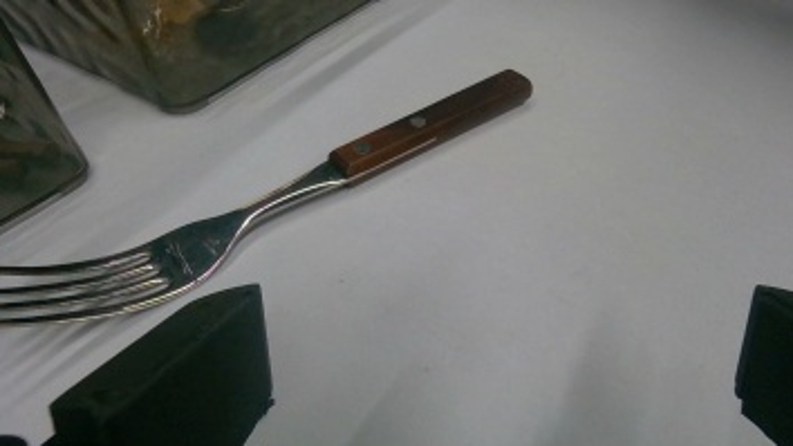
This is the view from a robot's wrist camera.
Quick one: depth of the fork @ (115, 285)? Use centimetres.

About 14.1 cm from the camera.

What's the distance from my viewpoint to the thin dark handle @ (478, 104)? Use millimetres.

The thin dark handle @ (478, 104) sits about 202 mm away.

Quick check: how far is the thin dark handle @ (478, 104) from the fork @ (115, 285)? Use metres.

About 0.145 m apart.

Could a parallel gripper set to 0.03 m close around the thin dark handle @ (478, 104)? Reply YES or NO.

YES

